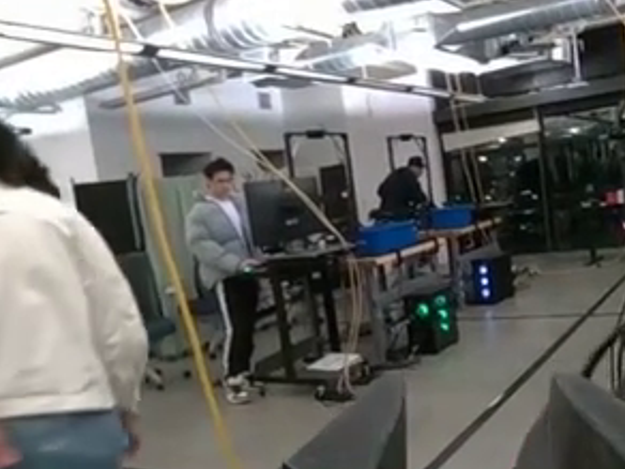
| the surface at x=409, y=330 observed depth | 17.1 feet |
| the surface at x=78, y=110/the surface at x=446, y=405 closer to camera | the surface at x=446, y=405 |
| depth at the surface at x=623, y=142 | 3.8 feet |
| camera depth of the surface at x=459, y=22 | 18.0 feet |
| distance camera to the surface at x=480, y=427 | 11.5 feet |
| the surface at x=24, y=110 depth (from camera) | 20.0 feet |
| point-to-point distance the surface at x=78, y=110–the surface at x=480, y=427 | 14.3 feet |
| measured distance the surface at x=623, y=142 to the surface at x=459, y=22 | 15.1 feet |
